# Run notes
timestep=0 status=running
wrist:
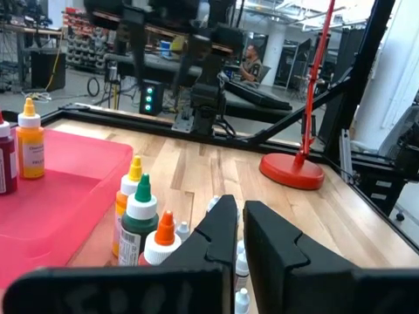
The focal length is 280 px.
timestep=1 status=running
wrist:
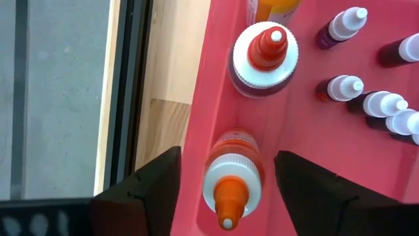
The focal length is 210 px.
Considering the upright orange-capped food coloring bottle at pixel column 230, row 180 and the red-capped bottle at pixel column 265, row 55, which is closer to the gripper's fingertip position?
upright orange-capped food coloring bottle
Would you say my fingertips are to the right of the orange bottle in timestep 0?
yes
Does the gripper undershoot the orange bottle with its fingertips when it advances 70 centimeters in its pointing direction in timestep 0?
no
